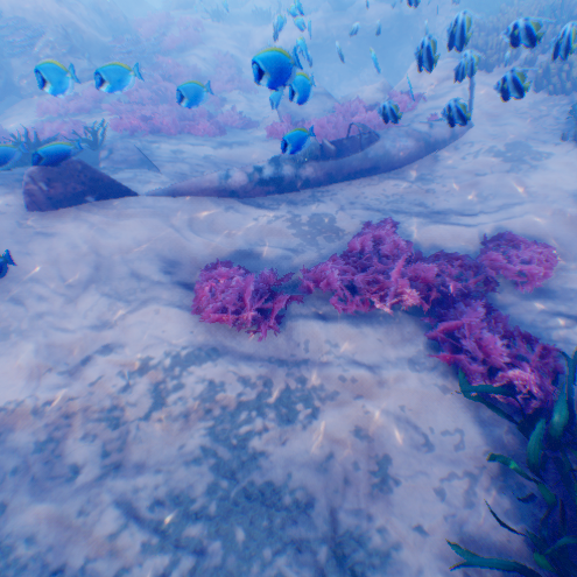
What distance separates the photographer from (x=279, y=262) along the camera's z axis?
260 inches

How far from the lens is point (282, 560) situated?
4.02 m

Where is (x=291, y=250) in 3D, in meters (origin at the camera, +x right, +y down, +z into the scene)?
(0.06, -0.74, 6.86)

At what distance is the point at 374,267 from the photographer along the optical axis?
233 inches

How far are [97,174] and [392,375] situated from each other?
6.14 metres

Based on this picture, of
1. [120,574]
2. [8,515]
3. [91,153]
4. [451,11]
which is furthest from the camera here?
[451,11]

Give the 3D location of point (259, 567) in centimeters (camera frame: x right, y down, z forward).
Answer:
(-29, 274, 398)

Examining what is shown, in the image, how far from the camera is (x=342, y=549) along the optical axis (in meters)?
4.06

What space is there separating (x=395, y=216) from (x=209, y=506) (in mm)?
6032

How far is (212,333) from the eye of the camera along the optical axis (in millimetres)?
5531

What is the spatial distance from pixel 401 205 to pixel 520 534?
19.1 ft

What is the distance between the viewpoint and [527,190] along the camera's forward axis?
759 cm

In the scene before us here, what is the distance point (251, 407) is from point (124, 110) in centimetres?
1274

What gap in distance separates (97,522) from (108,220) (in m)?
4.71

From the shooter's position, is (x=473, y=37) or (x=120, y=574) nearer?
(x=120, y=574)

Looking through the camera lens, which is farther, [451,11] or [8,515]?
[451,11]

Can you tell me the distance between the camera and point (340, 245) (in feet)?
22.9

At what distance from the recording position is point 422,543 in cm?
405

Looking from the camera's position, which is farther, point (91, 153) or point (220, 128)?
point (220, 128)

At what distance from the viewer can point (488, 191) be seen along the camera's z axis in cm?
784

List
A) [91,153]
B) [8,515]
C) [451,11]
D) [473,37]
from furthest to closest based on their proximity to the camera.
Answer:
1. [451,11]
2. [473,37]
3. [91,153]
4. [8,515]

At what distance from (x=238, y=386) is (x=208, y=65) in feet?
60.4

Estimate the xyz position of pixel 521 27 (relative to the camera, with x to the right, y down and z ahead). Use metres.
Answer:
(3.32, -3.73, 5.01)
